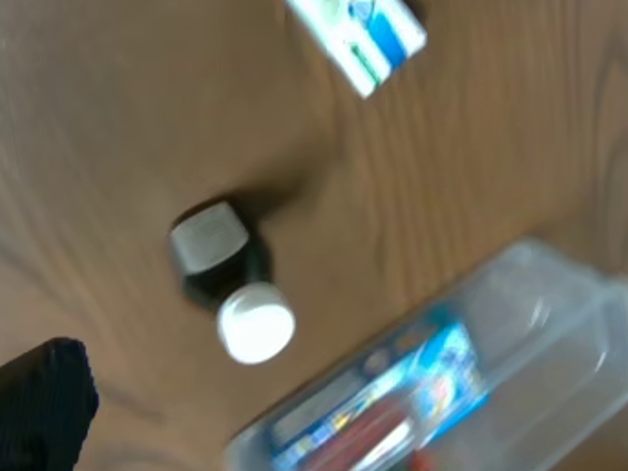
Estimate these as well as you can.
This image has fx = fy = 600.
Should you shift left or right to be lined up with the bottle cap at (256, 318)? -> Left, that's it.
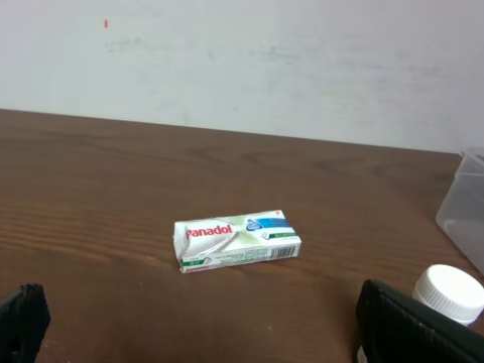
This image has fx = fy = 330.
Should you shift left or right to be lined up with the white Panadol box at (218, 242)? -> Right, that's it.
